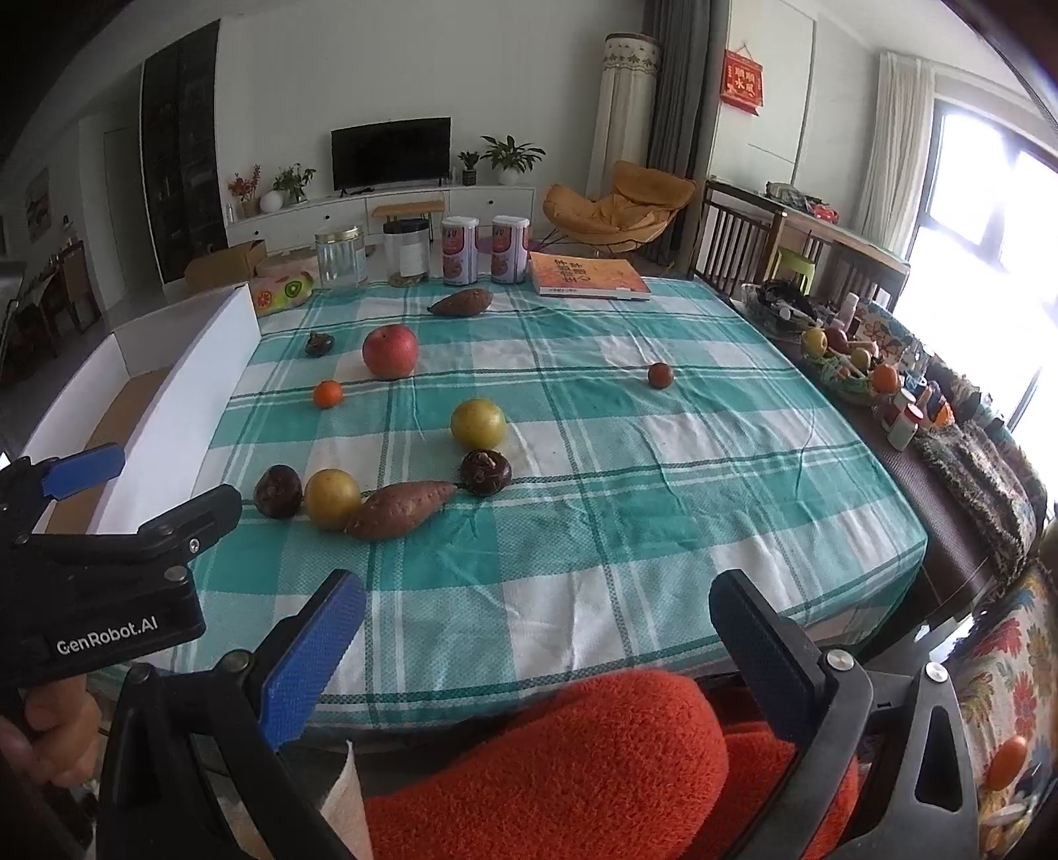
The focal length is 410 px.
Would a depth camera at this viewpoint give the apple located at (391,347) a greater depth reading than the round fruit located at (332,494)?
Answer:
yes
If an editor dragged the two together until they overlapped, respecting occlusion by depth, which of the round fruit located at (332,494) or the apple would get covered?
Answer:
the apple
